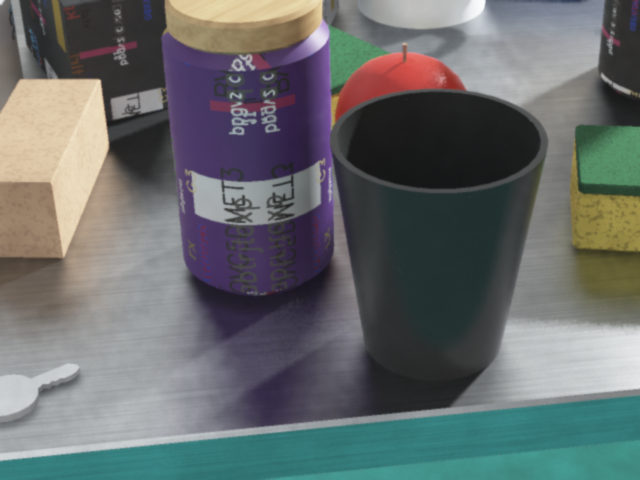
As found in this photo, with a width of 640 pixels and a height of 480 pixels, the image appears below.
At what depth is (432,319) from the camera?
0.537 meters

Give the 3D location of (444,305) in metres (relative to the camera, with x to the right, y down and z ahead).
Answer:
(0.052, 0.027, 0.531)

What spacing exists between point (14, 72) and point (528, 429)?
0.405m

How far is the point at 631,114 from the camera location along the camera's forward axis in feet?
2.505

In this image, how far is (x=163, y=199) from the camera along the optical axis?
695 millimetres

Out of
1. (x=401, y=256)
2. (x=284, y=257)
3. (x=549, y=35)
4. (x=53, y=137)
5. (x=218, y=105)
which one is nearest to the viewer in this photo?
(x=401, y=256)

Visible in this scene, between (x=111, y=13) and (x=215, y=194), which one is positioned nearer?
(x=215, y=194)

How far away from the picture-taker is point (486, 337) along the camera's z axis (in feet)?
1.816

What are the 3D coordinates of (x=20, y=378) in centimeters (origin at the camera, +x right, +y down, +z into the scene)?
(-13.2, 6.1, 56.4)

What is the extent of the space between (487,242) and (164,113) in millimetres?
321

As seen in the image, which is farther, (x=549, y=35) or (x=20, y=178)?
(x=549, y=35)

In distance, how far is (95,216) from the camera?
0.682m

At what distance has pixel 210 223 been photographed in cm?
59.5

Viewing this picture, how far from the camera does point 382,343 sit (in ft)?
1.836

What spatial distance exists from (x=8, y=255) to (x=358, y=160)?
0.201 metres

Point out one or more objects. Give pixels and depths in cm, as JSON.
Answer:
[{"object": "cup", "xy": [436, 239], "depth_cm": 50.8}]

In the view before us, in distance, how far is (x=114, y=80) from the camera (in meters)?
0.761

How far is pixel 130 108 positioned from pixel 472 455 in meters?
0.330
